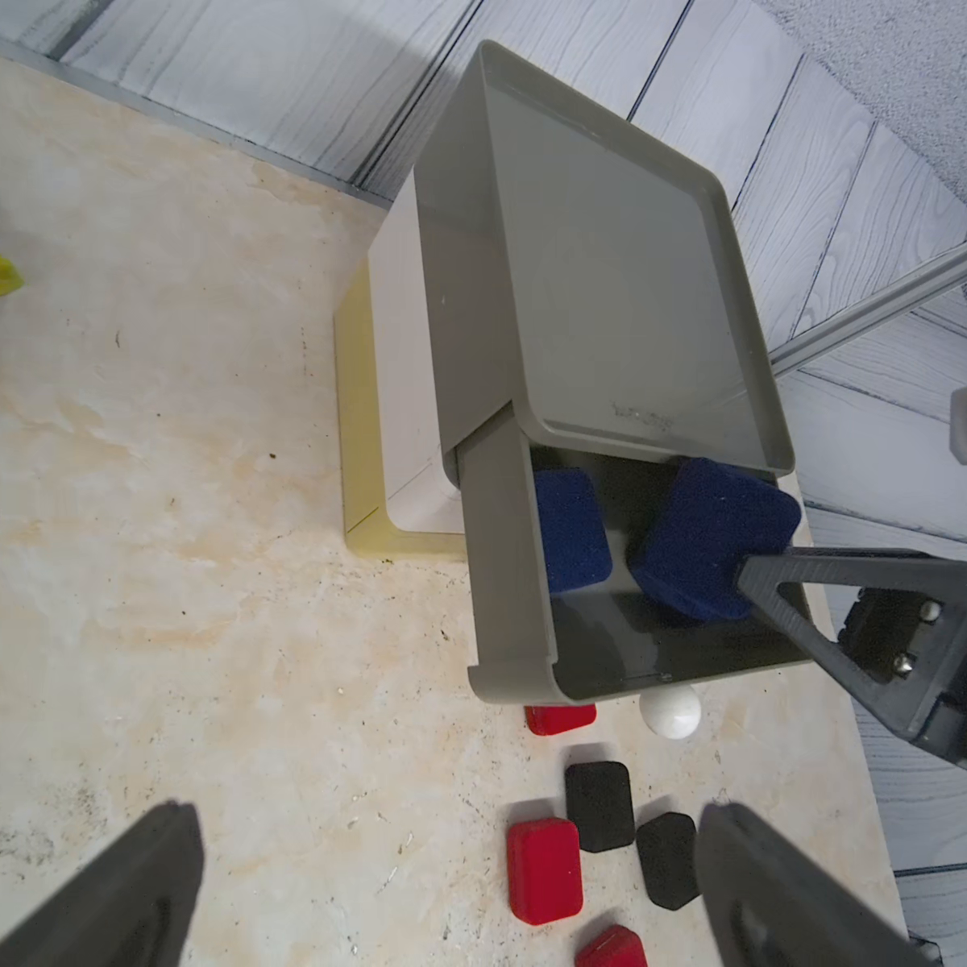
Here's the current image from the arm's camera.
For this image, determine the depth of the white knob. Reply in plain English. Relative to the camera, the white knob sits at a depth of 26.1 centimetres.
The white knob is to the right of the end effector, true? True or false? true
